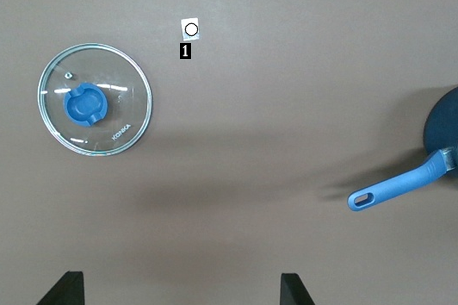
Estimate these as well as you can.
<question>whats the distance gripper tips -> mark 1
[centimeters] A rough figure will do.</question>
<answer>About 41 cm</answer>
